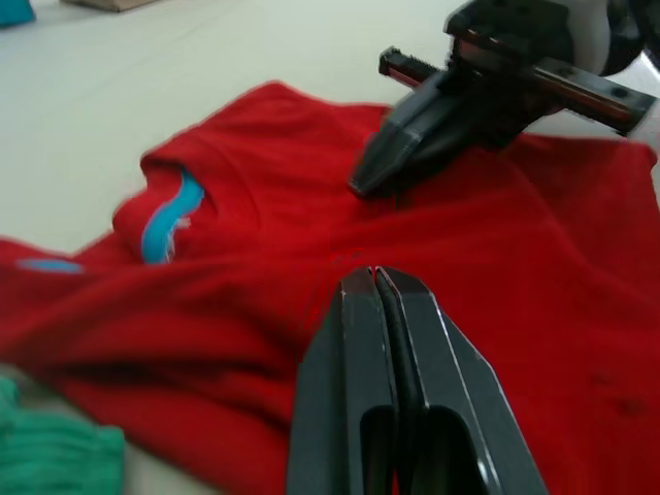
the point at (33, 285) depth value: 0.13 metres
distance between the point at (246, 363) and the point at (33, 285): 0.08 metres
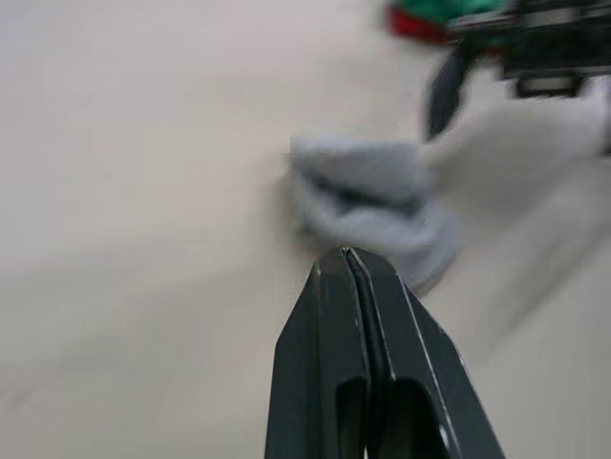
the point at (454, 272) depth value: 0.20 metres
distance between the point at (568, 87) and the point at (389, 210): 0.13 metres
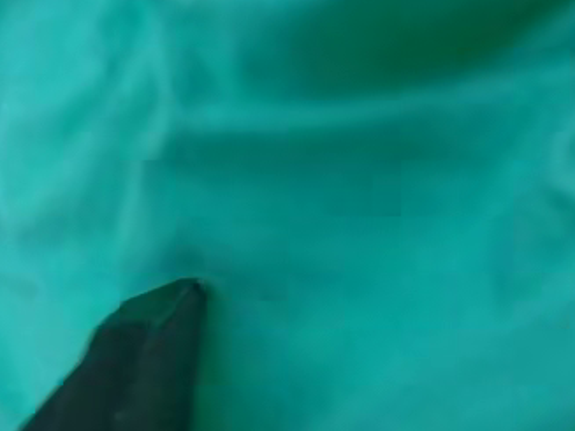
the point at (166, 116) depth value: 0.09 metres
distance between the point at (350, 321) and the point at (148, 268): 0.03 metres
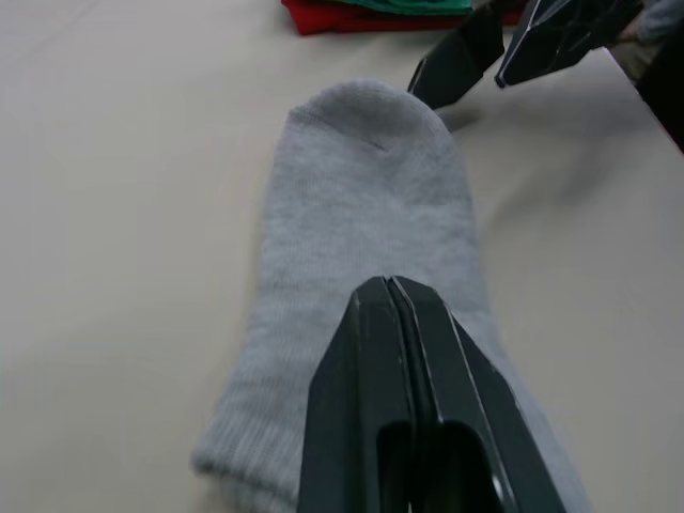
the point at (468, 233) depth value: 0.16 metres
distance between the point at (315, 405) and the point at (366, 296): 0.02 metres
